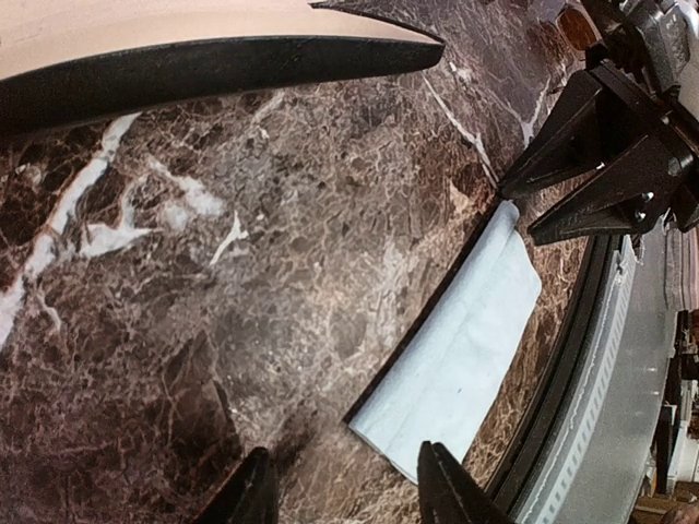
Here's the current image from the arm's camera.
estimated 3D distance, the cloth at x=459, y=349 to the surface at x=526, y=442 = 10.3 centimetres
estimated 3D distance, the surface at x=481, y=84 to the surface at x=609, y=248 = 22.4 centimetres
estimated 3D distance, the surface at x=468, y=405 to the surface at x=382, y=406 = 5.7 centimetres
